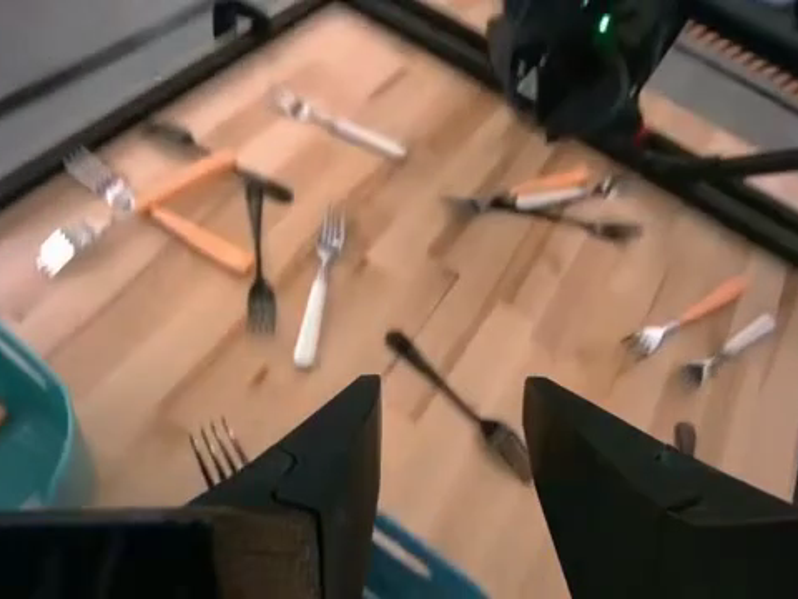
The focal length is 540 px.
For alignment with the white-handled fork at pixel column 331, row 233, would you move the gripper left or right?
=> With the gripper as reference, the white-handled fork at pixel column 331, row 233 sits to the left.
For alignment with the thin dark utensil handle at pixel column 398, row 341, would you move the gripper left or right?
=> With the gripper as reference, the thin dark utensil handle at pixel column 398, row 341 sits to the left.
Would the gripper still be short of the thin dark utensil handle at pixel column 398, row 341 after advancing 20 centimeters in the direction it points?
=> Yes
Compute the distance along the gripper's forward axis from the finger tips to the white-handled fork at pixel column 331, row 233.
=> The white-handled fork at pixel column 331, row 233 lies ahead of the gripper tips, along the gripper axis, by 16.6 inches.
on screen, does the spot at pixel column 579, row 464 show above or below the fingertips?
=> The spot at pixel column 579, row 464 appears below the fingertips in the picture.
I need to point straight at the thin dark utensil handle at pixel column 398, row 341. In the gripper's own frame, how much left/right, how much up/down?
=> The sideways and vertical offset from the gripper's axis to the thin dark utensil handle at pixel column 398, row 341 is 0.7 inches left and 5.5 inches down.
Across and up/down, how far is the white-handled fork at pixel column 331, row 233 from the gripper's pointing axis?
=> To line the gripper up with the white-handled fork at pixel column 331, row 233 in its own frame, it should move 3.3 inches left and 2.3 inches down.
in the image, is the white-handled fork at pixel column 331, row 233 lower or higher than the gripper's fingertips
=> In the image, the white-handled fork at pixel column 331, row 233 appears higher than the gripper's fingertips.
